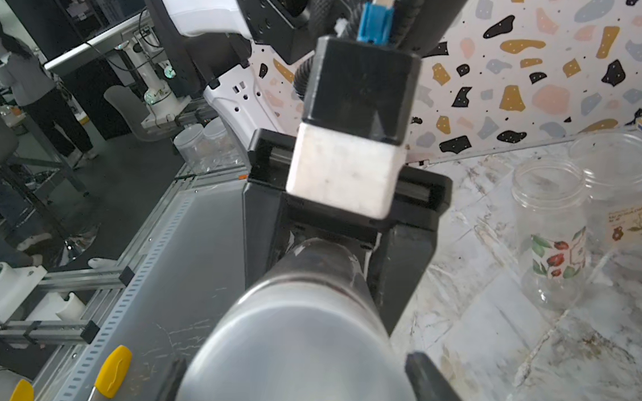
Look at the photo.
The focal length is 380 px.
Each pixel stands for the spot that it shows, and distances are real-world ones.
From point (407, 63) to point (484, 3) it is 0.628 metres.
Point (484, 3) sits 0.615 metres from the camera.
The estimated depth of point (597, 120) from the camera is 0.698 metres.
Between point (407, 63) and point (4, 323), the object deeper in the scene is point (4, 323).
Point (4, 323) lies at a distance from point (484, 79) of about 1.050 metres.
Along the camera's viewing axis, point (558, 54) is 0.644 metres out.
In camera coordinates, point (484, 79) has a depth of 0.690 metres.
